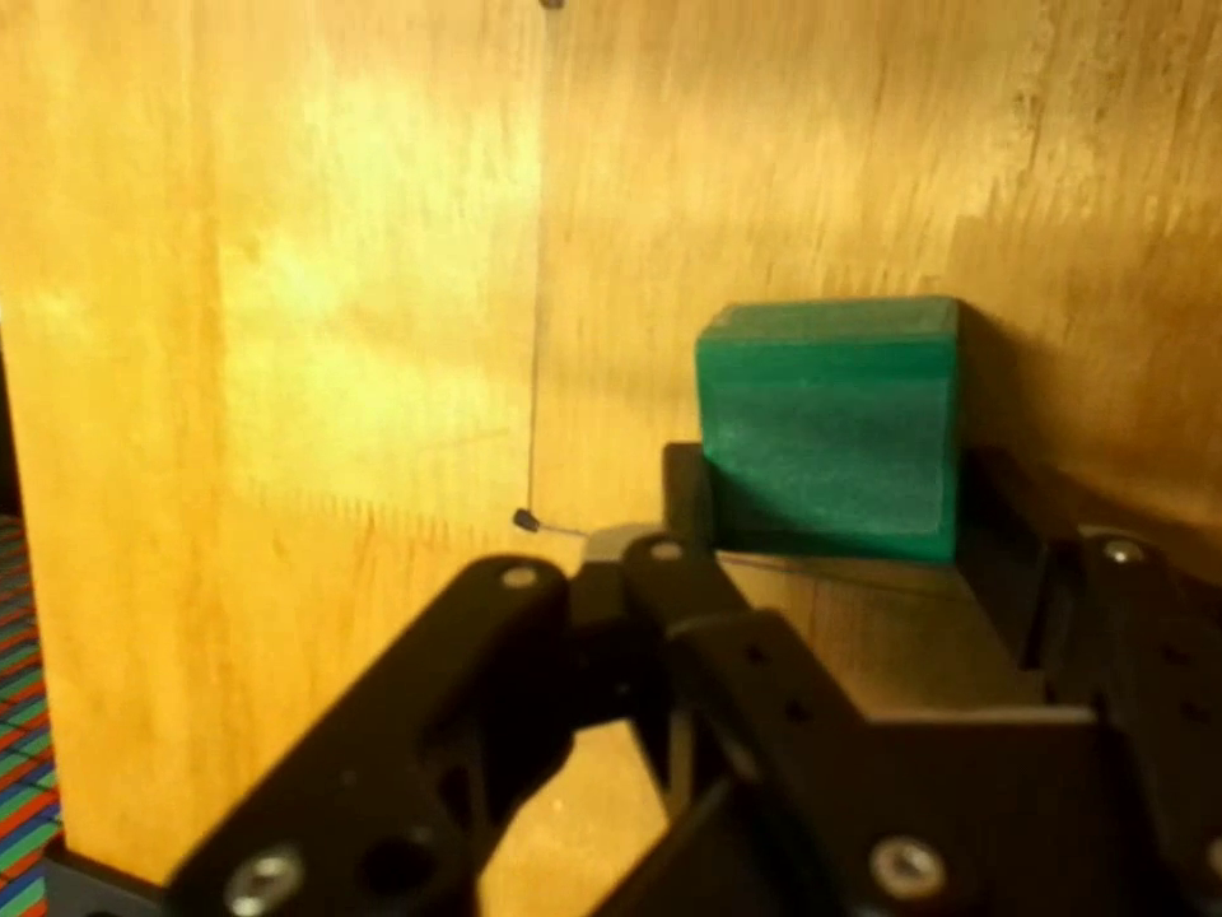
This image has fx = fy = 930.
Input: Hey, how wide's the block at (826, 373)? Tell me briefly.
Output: The block at (826, 373) has a width of 4.1 cm.
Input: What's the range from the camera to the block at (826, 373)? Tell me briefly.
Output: The camera sees the block at (826, 373) at a depth of 14.9 cm.
